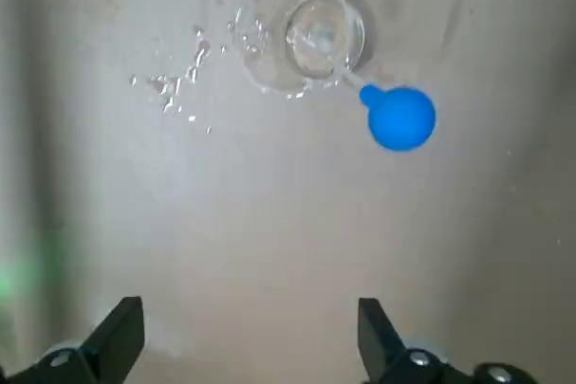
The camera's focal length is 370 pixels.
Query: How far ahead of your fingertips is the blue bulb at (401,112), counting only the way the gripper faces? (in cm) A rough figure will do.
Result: 4
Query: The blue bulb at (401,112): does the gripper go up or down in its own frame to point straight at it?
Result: up
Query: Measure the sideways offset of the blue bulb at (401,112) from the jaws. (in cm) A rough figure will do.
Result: right by 7
